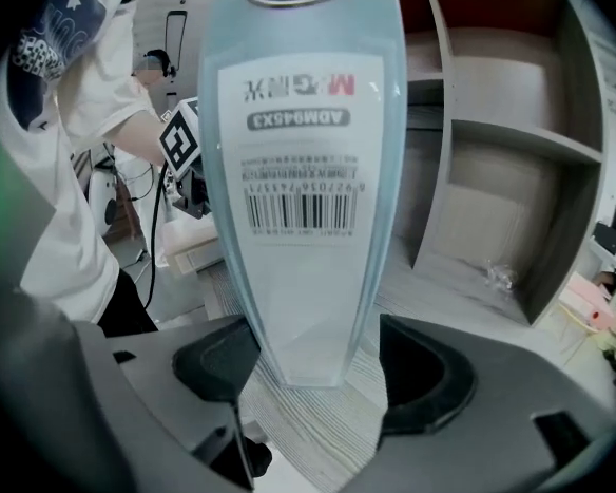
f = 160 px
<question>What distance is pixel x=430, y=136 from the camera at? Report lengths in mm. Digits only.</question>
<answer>246</answer>
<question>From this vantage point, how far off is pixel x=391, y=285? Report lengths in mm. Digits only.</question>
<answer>251</answer>
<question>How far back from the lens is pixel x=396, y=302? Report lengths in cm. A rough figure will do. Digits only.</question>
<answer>22</answer>
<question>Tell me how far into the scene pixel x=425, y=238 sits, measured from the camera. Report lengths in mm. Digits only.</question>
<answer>238</answer>
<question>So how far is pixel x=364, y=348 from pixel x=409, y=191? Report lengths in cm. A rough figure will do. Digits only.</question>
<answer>36</answer>
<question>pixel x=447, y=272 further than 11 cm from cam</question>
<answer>Yes.</answer>
